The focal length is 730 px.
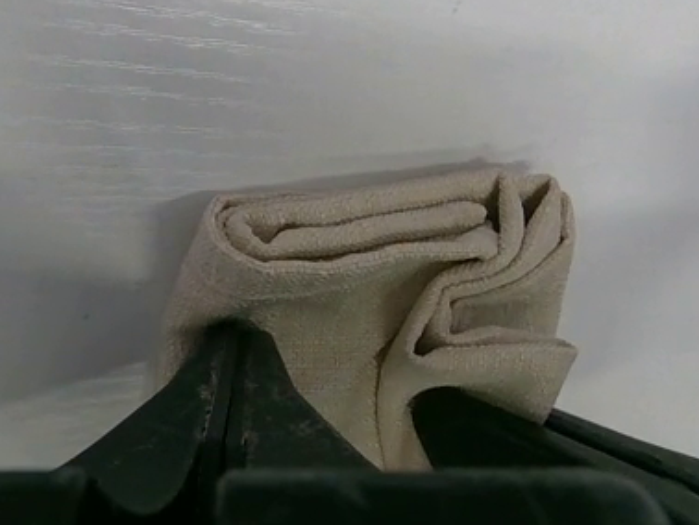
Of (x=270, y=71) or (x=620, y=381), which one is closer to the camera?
(x=270, y=71)

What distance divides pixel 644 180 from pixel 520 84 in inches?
2.45

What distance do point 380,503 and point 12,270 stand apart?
106 millimetres

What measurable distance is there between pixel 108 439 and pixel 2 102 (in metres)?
0.056

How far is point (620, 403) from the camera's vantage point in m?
0.263

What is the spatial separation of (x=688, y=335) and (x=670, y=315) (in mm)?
21

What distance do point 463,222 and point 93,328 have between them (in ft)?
0.261

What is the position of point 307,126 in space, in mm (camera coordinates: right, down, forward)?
(-8, -26, 139)

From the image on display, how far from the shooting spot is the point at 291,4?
0.125 metres

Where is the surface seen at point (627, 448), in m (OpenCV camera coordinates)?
(0.056, 0.038, 0.153)

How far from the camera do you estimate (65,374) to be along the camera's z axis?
5.34 inches

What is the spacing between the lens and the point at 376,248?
151 mm

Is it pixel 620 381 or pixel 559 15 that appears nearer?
pixel 559 15

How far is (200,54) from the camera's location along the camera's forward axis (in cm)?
12.1

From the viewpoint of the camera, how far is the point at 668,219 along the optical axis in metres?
0.222

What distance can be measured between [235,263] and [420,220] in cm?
4.3

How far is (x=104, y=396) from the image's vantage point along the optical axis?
0.143m

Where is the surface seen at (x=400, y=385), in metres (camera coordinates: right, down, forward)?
(0.011, 0.027, 0.164)

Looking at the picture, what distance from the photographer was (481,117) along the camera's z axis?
162 mm

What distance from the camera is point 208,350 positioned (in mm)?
124

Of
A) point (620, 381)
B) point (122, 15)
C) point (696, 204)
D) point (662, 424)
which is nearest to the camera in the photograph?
point (122, 15)

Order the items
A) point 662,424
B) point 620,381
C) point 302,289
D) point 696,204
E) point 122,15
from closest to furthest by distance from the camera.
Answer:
point 122,15, point 302,289, point 696,204, point 620,381, point 662,424

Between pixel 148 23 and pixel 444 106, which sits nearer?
pixel 148 23
